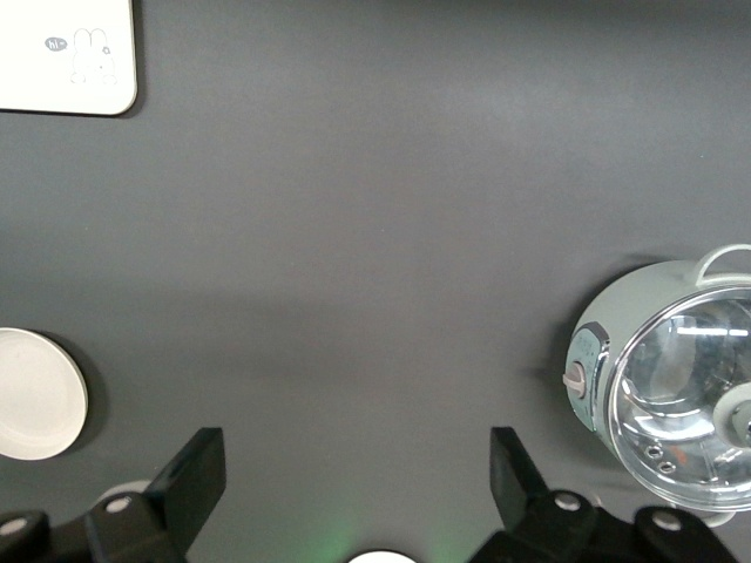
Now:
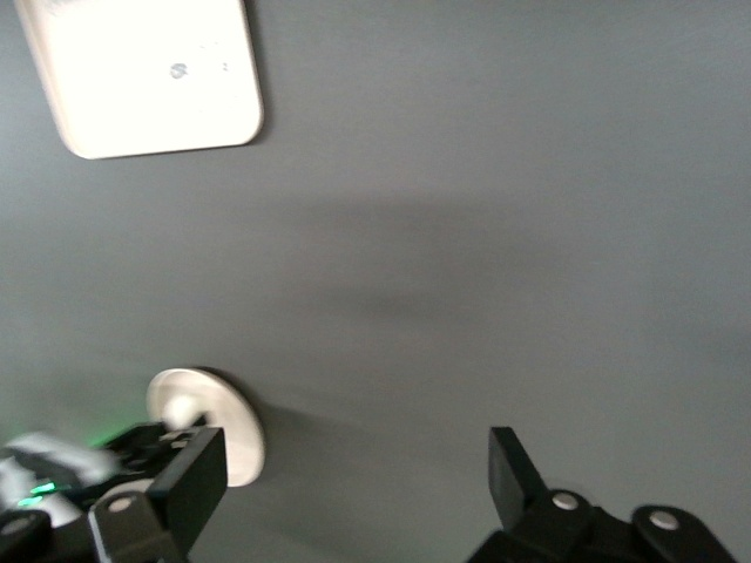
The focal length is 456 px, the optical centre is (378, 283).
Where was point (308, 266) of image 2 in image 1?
[160, 227]
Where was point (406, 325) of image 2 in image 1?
[243, 279]
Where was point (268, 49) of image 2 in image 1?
[149, 45]
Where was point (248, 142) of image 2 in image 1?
[118, 115]
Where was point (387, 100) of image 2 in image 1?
[243, 100]
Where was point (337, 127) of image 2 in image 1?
[201, 114]
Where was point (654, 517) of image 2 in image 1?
on the gripper
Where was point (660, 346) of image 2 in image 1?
[420, 291]
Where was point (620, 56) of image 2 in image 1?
[395, 97]
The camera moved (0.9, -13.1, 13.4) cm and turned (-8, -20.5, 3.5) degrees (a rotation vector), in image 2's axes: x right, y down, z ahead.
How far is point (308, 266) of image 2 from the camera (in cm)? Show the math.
Same point in image 1: (160, 227)
Lens distortion: small
Corrected for the turn = (160, 227) rotated by (8, 20.5, -3.5) degrees = (330, 177)
Shift in y = 177 − 266 = -89 px
Pixels from centre = 177 − 283 = -106 px
Depth = (focal length × move down − pixels from centre × move ahead) / shift = (456 × (-13.1) − (-106) × 13.4) / (-89) = (-5973.6 − (-1420.4)) / (-89) = -4553.2 / (-89) = 51.2 cm
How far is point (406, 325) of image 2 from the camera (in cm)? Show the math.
Same point in image 1: (243, 279)
Lens distortion: small
Corrected for the turn = (243, 279) rotated by (8, 20.5, -3.5) degrees = (408, 219)
Shift in y = 219 − 325 = -106 px
Pixels from centre = 219 − 283 = -64 px
Depth = (focal length × move down − pixels from centre × move ahead) / shift = (456 × (-13.1) − (-64) × 13.4) / (-106) = (-5973.6 − (-857.6)) / (-106) = -5116 / (-106) = 48.3 cm
